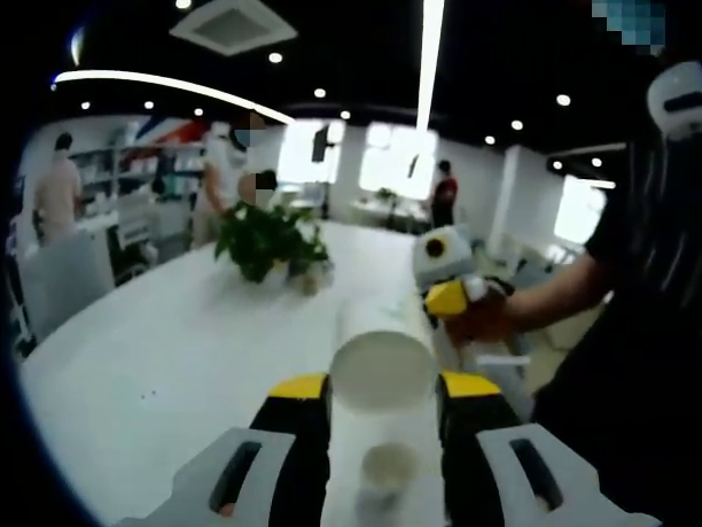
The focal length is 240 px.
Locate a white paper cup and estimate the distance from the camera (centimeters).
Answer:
(382, 358), 11.1 centimeters

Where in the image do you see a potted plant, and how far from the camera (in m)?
[266,243], 0.684 m

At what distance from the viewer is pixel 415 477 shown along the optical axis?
0.911ft

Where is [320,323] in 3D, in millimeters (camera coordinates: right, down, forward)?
(-91, 174, 700)

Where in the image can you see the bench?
(157, 356)

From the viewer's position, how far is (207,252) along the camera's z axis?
3.667ft

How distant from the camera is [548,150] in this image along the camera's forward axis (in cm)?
326.9

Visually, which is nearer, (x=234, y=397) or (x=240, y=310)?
(x=234, y=397)

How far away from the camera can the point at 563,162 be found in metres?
3.345

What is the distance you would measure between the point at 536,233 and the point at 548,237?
1.161ft

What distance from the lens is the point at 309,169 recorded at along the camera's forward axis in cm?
512.0

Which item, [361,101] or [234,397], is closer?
[234,397]

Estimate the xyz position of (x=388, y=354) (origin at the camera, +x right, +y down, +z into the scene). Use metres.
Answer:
(0.017, 0.044, 0.111)

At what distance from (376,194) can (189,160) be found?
4150 millimetres

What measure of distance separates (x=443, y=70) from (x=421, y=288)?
3580 mm

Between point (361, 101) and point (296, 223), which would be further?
point (361, 101)

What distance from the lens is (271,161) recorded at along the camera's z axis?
516.4 centimetres

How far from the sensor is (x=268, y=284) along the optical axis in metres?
0.815

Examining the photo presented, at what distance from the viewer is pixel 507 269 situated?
3744 millimetres

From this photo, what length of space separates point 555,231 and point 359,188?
14.425 ft
